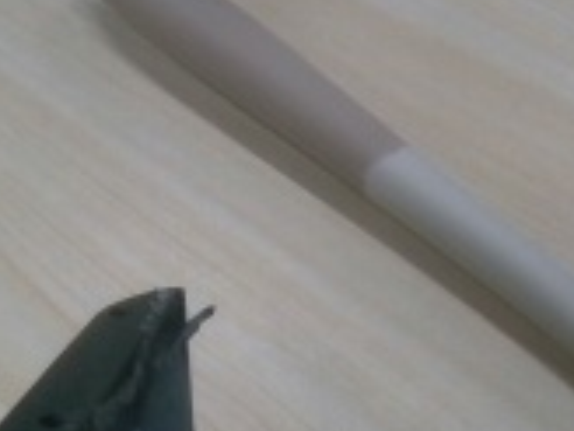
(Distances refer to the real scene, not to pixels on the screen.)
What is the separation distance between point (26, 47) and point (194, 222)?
0.267ft

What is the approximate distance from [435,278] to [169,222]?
61 millimetres

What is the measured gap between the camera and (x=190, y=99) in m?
0.198

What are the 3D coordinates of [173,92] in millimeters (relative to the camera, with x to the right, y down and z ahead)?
(-28, -31, 200)

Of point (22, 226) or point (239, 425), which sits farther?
point (22, 226)

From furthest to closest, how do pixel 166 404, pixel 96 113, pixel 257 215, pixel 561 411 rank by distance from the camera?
1. pixel 96 113
2. pixel 257 215
3. pixel 561 411
4. pixel 166 404

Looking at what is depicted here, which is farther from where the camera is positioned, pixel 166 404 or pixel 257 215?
pixel 257 215

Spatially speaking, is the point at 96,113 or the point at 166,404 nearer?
the point at 166,404

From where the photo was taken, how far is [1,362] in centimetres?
15.5

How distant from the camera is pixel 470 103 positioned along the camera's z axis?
0.621 feet

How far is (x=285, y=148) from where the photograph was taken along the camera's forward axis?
184 millimetres

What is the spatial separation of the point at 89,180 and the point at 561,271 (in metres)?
0.109

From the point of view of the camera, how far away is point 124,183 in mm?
182

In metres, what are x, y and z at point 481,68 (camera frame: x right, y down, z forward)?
(0.050, -0.038, 0.197)

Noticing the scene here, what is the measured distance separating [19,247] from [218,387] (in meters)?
0.059

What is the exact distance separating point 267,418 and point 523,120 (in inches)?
3.81

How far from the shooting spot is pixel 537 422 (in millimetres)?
136

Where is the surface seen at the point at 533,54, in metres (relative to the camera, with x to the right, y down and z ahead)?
(0.065, -0.042, 0.199)

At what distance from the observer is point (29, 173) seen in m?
0.187

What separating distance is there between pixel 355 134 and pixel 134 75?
6.9 cm

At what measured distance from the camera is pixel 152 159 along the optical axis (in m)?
0.186

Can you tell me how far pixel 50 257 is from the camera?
0.171 metres

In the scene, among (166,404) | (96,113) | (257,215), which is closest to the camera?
(166,404)
